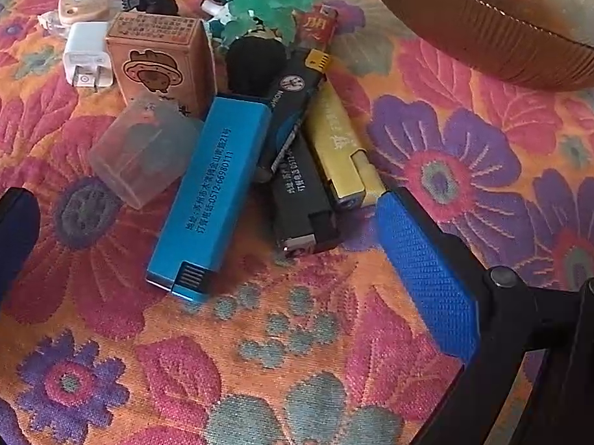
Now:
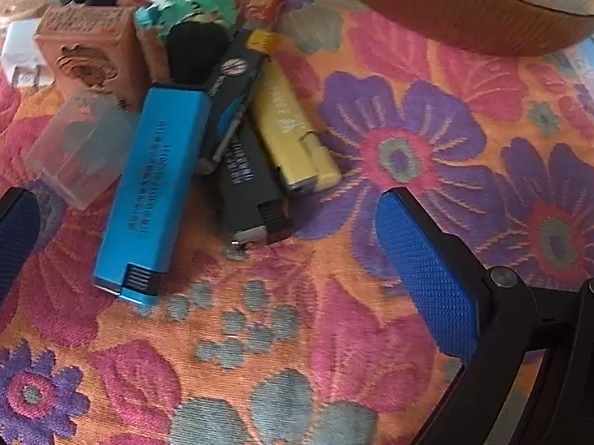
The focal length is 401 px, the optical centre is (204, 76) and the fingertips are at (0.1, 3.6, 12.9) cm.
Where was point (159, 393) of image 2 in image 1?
[199, 389]
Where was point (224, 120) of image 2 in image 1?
[282, 133]
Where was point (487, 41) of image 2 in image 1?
[526, 74]
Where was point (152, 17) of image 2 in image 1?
[213, 29]
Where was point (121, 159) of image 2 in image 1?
[183, 162]
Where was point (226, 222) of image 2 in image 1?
[278, 229]
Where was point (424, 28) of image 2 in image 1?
[468, 58]
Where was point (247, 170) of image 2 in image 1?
[300, 182]
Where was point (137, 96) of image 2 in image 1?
[200, 104]
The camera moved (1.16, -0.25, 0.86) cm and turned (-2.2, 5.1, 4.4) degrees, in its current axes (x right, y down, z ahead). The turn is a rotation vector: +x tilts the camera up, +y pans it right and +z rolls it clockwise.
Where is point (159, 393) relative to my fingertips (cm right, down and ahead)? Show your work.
Same point in image 1: (199, 389)
Lens distortion: too large to triangulate
Depth ≈ 10.0 cm
Right of the camera ≈ -1.4 cm
Down from the camera ≈ 10.4 cm
Offset = (right, down, depth) - fingertips = (-1.4, 10.4, 10.0) - (0.1, 3.6, 12.9) = (-1.5, 6.8, -2.9) cm
Would the fingertips close on that exact spot? no
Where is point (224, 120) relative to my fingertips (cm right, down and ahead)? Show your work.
Same point in image 1: (282, 133)
Lens distortion: small
With the camera's turn undone = (282, 133) rotated by (2.2, -5.1, -4.4) degrees = (249, 112)
Shift in x = 249 - 224 = 25 px
Pixels from centre = 249 - 204 = 45 px
Depth = (focal length × move right - pixels from centre × move ahead) / shift = (401 × 1.16 - 45 × 0.86) / 25 = (465.16 - 38.7) / 25 = 426.46 / 25 = 17.1 cm
Right of the camera = (x - centre x) × depth / focal length = (224 - 204) × 17.1 / 401 = 0.9 cm
Down from the camera = (y - centre y) × depth / focal length = (120 - 76) × 17.1 / 401 = 1.9 cm
Offset = (right, down, depth) - fingertips = (0.9, 1.9, 17.1) - (0.1, 3.6, 12.9) = (0.8, -1.7, 4.2) cm
Would the fingertips close on that exact spot? no
